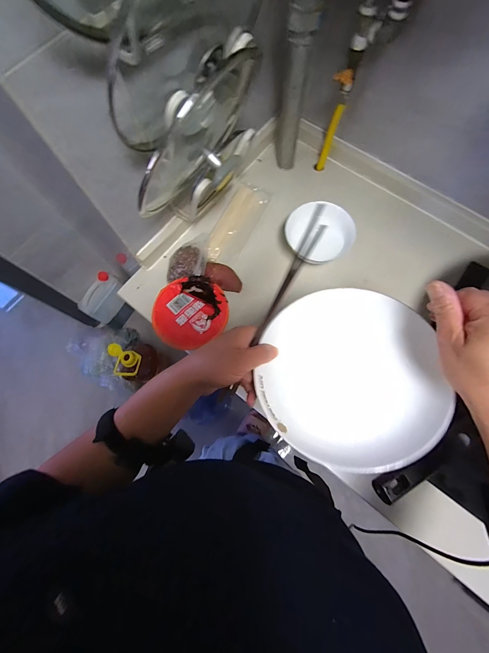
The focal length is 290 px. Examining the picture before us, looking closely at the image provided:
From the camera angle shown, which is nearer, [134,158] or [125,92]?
[125,92]

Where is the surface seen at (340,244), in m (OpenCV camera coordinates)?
(0.198, -0.169, 0.599)

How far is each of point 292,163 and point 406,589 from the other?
1.569 meters

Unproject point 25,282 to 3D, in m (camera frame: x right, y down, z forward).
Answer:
(-1.238, -0.246, 1.636)

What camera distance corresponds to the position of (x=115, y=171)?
459 mm

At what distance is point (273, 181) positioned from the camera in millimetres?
733

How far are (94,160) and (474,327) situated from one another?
0.512m

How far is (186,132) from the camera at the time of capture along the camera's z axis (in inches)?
16.62

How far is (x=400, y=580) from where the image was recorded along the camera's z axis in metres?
1.155

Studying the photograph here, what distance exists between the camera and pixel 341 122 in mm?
635

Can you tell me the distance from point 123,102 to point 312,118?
17.62 inches

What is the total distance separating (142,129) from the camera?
0.434m

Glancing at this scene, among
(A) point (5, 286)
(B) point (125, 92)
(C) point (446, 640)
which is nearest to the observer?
(B) point (125, 92)

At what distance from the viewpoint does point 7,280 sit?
1.629m

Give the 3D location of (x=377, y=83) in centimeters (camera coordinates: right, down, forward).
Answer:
(25.2, -46.1, 55.0)

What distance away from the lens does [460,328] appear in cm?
25.6

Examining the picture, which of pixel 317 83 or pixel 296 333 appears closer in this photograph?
pixel 296 333

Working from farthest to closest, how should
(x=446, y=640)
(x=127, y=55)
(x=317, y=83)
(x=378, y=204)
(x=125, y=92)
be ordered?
(x=446, y=640), (x=378, y=204), (x=317, y=83), (x=125, y=92), (x=127, y=55)

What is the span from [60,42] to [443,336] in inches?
19.16

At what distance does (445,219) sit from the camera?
0.627 metres

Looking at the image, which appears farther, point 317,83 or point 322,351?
point 317,83

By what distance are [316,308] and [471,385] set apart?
0.171 m

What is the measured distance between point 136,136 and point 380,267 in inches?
23.93
